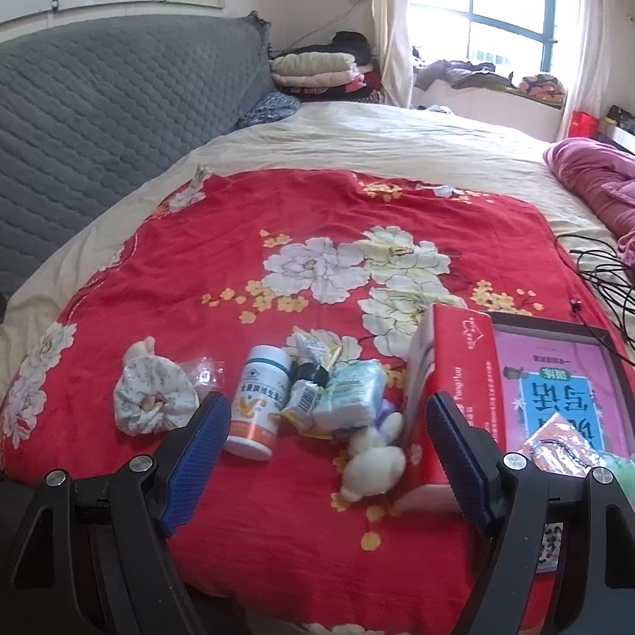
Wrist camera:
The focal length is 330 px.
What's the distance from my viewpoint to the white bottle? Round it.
28cm
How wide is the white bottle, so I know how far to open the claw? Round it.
4cm
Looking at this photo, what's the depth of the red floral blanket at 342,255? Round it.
51cm
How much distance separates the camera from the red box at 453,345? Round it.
27cm
